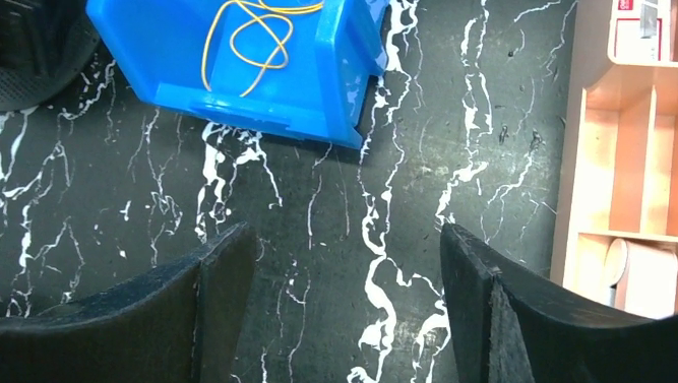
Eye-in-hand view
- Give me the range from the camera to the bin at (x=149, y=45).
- 295mm
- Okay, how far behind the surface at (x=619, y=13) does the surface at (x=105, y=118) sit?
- 121mm
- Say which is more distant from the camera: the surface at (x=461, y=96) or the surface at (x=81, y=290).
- The surface at (x=81, y=290)
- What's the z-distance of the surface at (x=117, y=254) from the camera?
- 367mm
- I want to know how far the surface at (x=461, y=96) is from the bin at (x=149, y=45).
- 213mm
